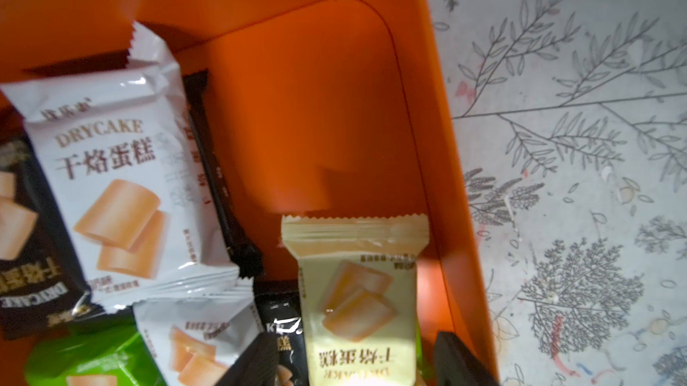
Prompt: Cutting the print down the middle and keeping only the left piece, would you still have most of the green packet @ (95, 381)?
Response: Yes

Prompt: If the gripper moved left, as seen from its wrist camera, would that carry it toward the green packet @ (95, 381)?
Response: Yes

